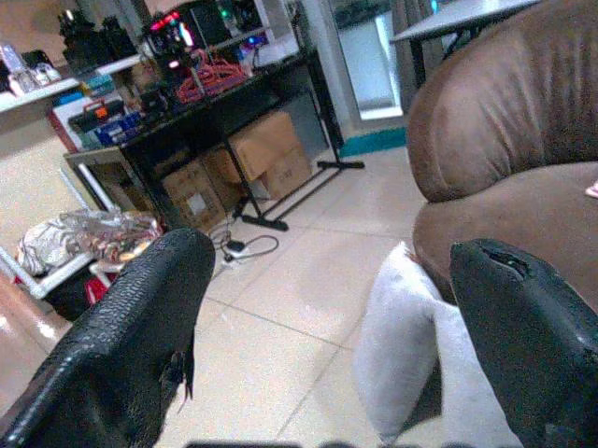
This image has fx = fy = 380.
closer one? pixel 149,388 / pixel 438,230
pixel 149,388
How far into the scene is pixel 460,399, counting from the camera? [millimetres]
651
Compare the depth of pixel 420,184 and pixel 539,212. Which is farther?
pixel 420,184
Distance from pixel 270,425 to pixel 378,310? [millimetres]
471
